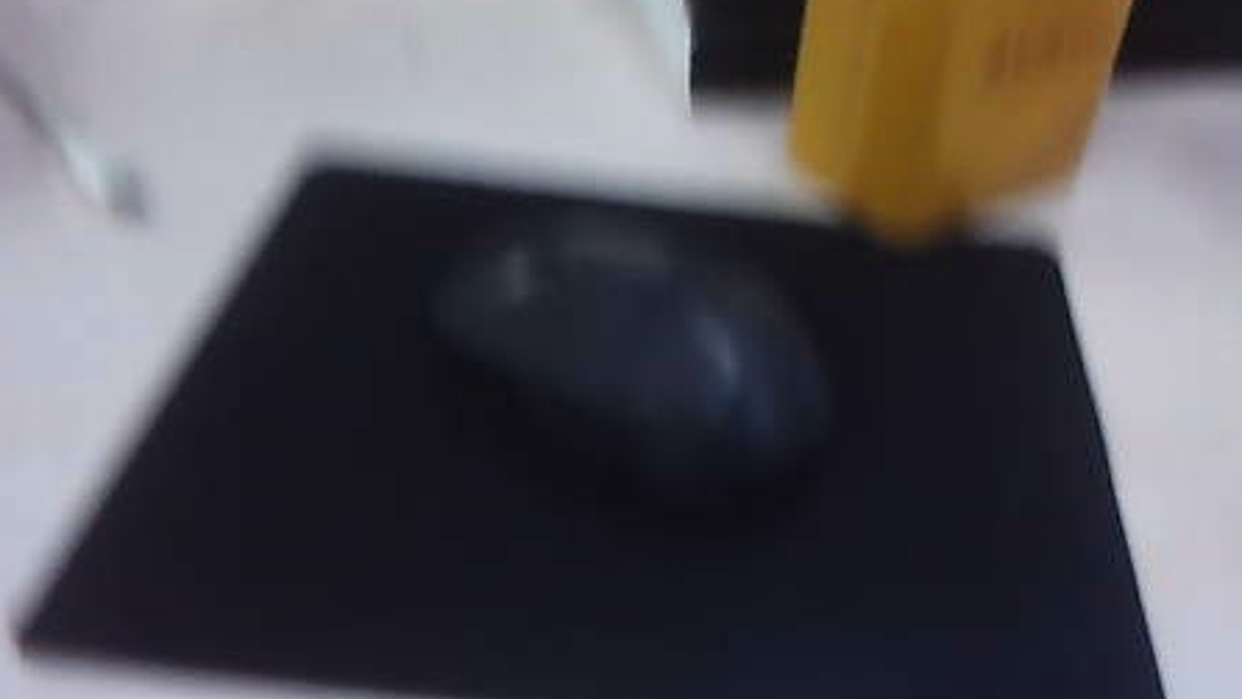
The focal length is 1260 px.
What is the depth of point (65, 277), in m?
0.325
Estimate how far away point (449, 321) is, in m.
0.292
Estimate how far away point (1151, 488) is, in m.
0.298
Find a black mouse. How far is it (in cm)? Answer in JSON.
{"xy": [650, 357], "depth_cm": 26.9}
